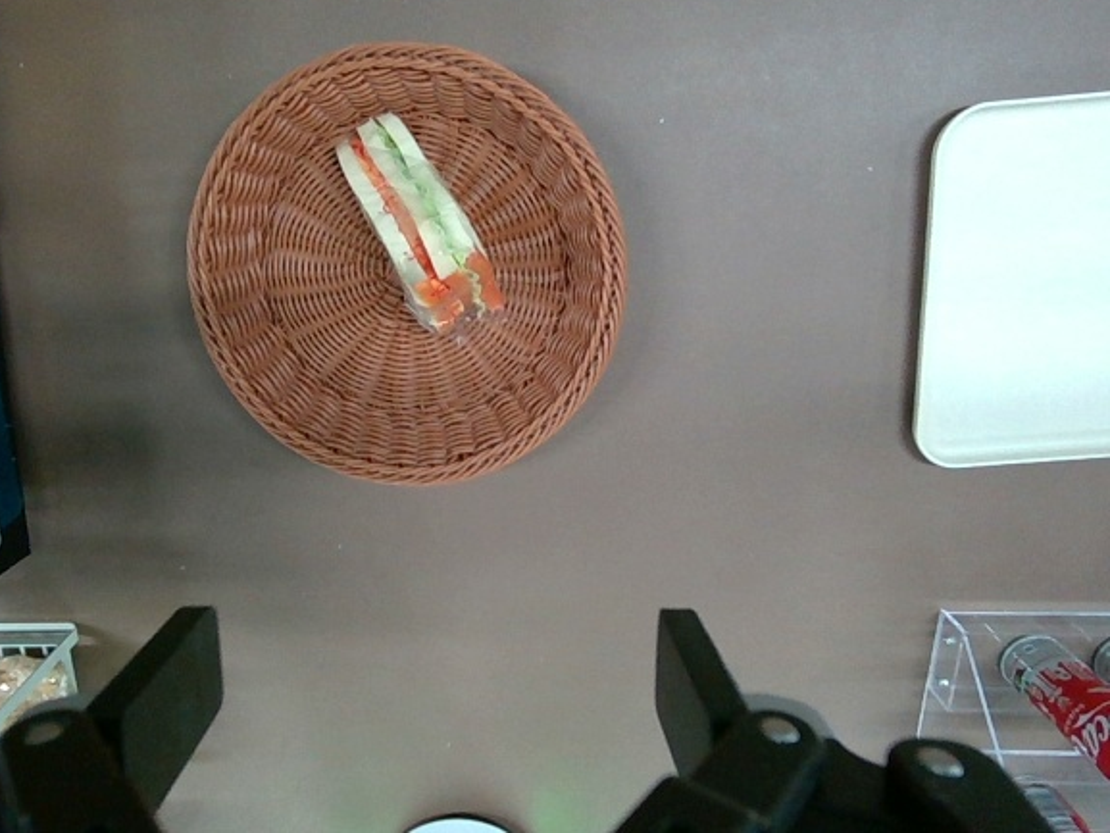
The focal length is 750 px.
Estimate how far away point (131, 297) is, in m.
0.559
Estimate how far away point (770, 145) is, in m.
0.518
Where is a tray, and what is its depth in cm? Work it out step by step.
Location: (1014, 351)
Edge pixels: (1011, 102), (1011, 462)
Size in pixels = 462 − 102 = 360 px
Physical size ≈ 26.4 cm
Depth = focal length × physical size / size in pixels = 750 × 26.4 / 360 = 55.0 cm
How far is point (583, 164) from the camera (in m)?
0.469
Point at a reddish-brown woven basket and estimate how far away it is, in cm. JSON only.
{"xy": [312, 333], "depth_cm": 55.0}
